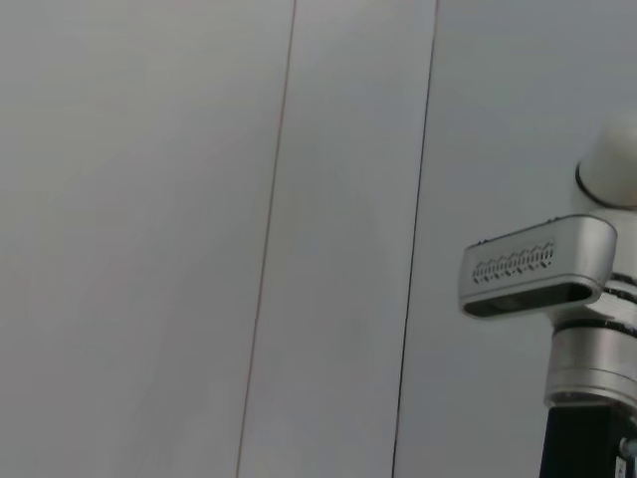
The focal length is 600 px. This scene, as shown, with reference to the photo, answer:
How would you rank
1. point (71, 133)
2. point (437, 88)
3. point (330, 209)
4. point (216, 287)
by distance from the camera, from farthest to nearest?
point (437, 88) → point (330, 209) → point (216, 287) → point (71, 133)

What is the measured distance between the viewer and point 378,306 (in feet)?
2.996

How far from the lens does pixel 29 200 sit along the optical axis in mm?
429

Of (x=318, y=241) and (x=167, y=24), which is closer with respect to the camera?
(x=167, y=24)

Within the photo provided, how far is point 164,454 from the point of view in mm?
550

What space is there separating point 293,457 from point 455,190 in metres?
0.491

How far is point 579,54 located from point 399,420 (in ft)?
2.048

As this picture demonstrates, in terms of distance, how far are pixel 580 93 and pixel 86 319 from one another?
75.8 cm

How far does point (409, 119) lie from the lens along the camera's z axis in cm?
98.5

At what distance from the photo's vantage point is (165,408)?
1.804 feet

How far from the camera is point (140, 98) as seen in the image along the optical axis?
1.696 ft

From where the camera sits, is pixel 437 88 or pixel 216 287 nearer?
pixel 216 287

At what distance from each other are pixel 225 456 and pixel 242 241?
22.1 cm

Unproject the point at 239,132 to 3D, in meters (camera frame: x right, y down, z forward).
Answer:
(-0.075, -0.113, 0.627)

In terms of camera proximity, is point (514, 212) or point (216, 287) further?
point (514, 212)

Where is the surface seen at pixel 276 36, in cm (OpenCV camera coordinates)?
(-4.0, -22.9, 67.7)

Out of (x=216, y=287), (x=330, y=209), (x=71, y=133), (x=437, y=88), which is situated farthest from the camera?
(x=437, y=88)

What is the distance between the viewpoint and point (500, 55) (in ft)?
3.165

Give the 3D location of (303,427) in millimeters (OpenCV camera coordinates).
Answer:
(-11, 228, 745)

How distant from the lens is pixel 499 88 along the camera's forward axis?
0.961m

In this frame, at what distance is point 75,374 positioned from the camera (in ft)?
1.531

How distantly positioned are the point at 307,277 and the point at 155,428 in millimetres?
271

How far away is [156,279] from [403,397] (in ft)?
1.889
